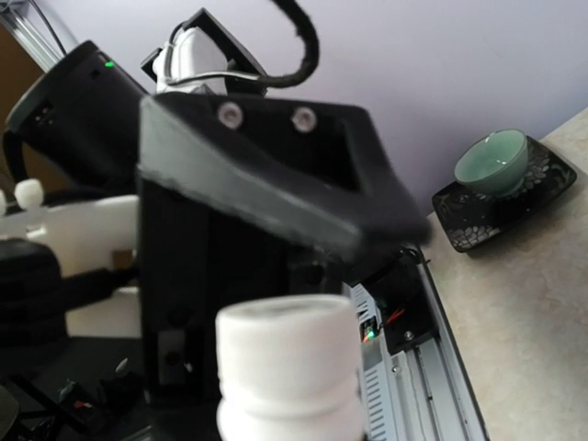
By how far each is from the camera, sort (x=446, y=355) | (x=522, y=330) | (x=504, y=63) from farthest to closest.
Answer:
(x=504, y=63) → (x=446, y=355) → (x=522, y=330)

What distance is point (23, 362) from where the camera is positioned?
0.126m

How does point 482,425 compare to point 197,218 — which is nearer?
point 197,218

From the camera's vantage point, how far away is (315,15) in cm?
69.5

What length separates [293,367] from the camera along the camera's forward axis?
7.3cm

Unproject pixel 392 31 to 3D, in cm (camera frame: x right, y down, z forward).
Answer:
(16.2, -29.7, 69.9)

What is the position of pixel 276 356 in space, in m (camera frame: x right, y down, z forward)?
(-0.002, 0.021, 0.073)

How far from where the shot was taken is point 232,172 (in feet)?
0.309

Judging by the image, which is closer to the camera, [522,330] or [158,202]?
[158,202]

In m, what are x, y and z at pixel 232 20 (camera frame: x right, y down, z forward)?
(-0.089, -0.314, 0.699)

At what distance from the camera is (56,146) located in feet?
0.629

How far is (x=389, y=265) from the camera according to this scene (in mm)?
615

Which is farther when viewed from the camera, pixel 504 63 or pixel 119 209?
pixel 504 63

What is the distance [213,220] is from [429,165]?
0.720 meters

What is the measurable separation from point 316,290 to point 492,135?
2.044 ft

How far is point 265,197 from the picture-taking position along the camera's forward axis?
8.8cm

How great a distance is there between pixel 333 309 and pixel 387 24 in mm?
709

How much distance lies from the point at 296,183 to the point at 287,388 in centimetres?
3.6

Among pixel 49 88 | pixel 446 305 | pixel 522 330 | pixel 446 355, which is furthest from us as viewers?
pixel 446 305

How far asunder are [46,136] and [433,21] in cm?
65.9

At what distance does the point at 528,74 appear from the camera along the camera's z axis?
711 millimetres

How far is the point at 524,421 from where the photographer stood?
38.5 cm

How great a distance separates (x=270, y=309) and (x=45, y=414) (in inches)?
133.39
